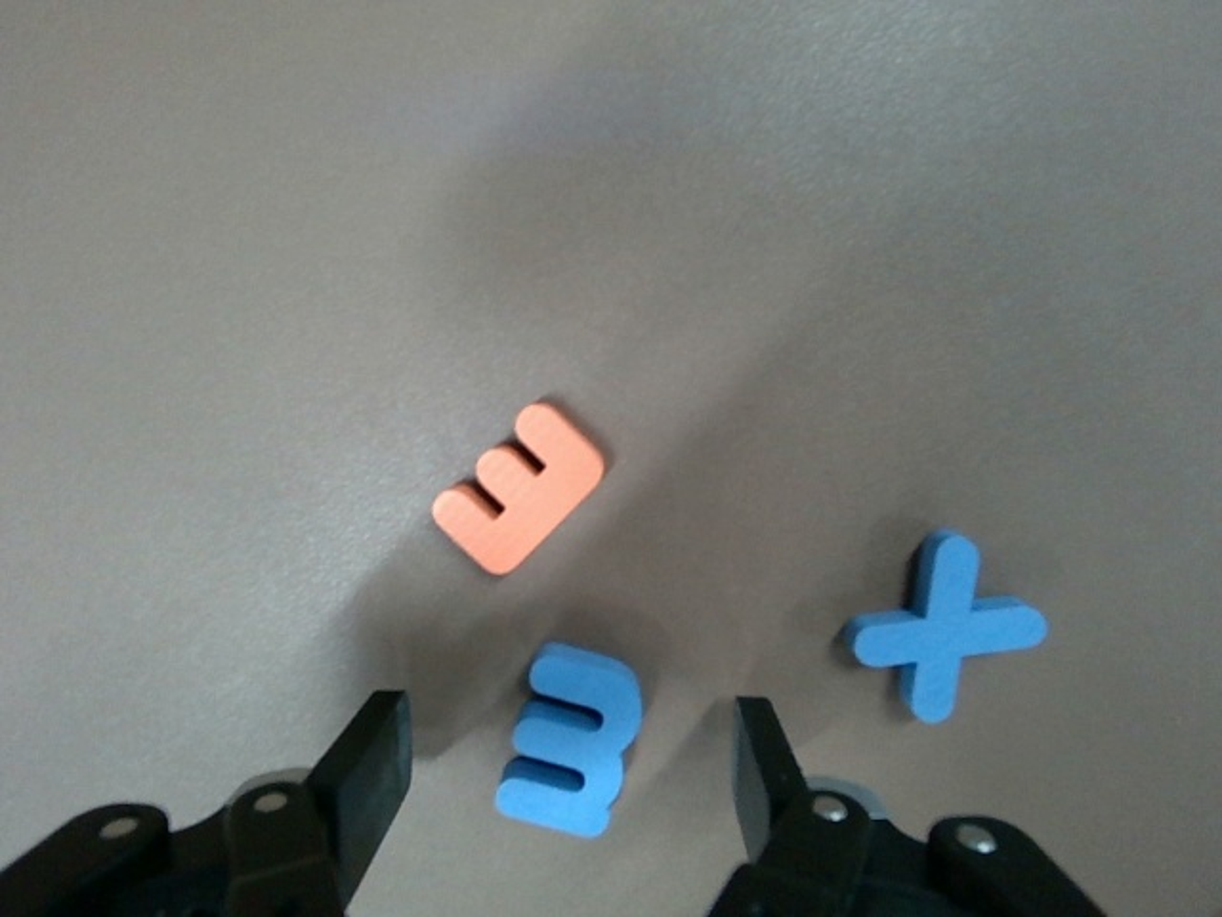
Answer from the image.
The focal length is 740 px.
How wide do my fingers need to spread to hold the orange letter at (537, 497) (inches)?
about 0.8 in

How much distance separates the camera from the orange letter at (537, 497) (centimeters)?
about 14.4 cm

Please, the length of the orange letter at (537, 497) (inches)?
about 1.3 in

